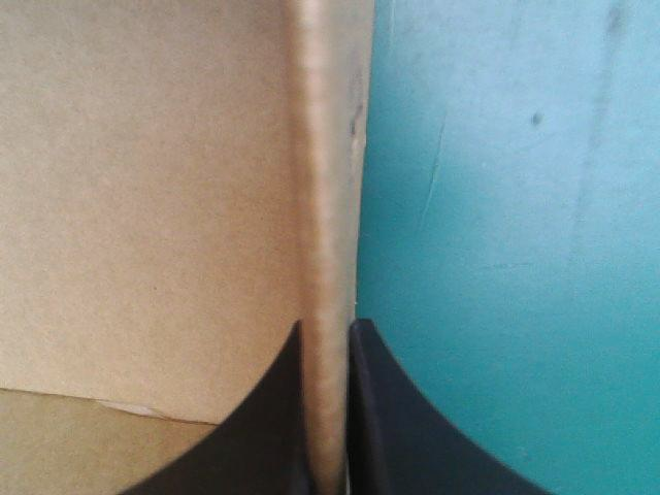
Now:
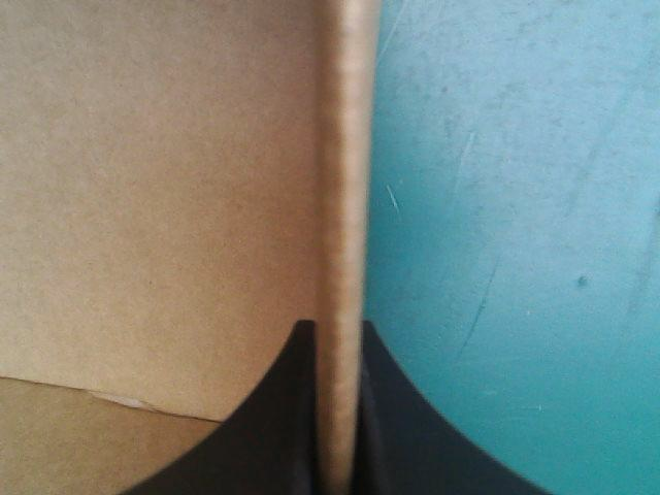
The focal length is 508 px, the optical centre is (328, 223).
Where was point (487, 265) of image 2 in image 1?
[439, 120]
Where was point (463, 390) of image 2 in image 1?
[434, 255]
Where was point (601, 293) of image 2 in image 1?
[560, 131]
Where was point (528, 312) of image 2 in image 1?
[488, 164]
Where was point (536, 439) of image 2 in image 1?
[516, 297]
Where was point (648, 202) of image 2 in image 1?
[594, 25]
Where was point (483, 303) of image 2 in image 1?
[441, 161]
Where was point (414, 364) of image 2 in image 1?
[381, 236]
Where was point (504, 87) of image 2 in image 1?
out of view
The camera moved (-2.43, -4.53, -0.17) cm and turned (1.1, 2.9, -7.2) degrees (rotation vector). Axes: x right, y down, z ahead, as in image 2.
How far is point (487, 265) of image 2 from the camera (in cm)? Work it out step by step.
Same point in image 1: (439, 120)
Lens distortion: small
With the camera's turn undone = (439, 120) rotated by (-1.1, -2.9, 7.2) degrees = (423, 144)
Parallax in y = 144 − 265 = -121 px
Pixels from centre = 144 − 223 = -79 px
Depth = (focal length × move down − pixels from centre × move ahead) / parallax = (508 × (-4.53) − (-79) × (-0.17)) / (-121) = (-2301.24 − 13.43) / (-121) = -2314.67 / (-121) = 19.1 cm
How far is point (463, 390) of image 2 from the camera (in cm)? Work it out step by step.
Same point in image 1: (434, 255)
Lens distortion: small
With the camera's turn undone = (434, 255) rotated by (-1.1, -2.9, 7.2) degrees = (402, 276)
Parallax in y = 276 − 390 = -114 px
Pixels from centre = 276 − 223 = 53 px
Depth = (focal length × move down − pixels from centre × move ahead) / parallax = (508 × (-4.53) − 53 × (-0.17)) / (-114) = (-2301.24 − (-9.01)) / (-114) = -2292.23 / (-114) = 20.1 cm
